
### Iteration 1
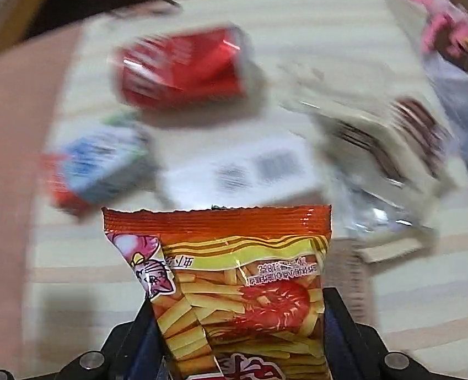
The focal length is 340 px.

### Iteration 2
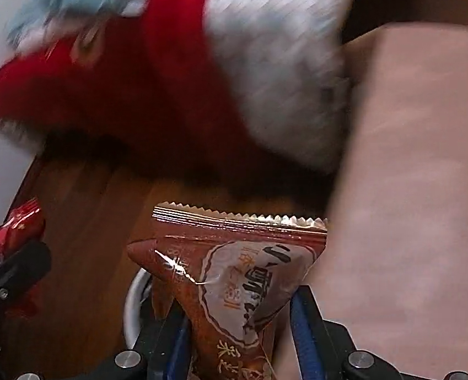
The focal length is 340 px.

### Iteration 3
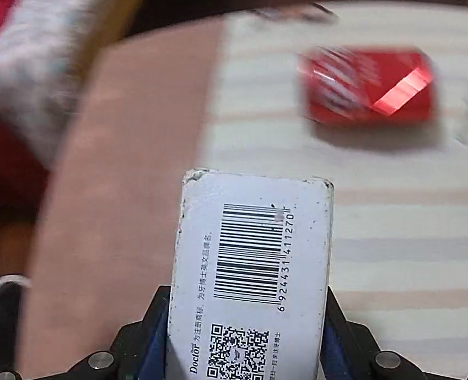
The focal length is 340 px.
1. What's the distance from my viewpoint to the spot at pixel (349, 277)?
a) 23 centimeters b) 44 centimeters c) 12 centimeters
a) 23 centimeters
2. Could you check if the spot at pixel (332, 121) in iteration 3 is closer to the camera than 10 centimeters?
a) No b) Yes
a) No
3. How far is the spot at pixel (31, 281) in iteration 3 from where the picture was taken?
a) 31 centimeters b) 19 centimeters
a) 31 centimeters
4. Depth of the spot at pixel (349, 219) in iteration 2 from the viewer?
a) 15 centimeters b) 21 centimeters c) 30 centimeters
c) 30 centimeters
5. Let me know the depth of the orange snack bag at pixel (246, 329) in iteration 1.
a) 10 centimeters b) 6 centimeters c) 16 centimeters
a) 10 centimeters
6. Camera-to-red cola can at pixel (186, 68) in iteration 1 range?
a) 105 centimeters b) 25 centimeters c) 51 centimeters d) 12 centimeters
b) 25 centimeters
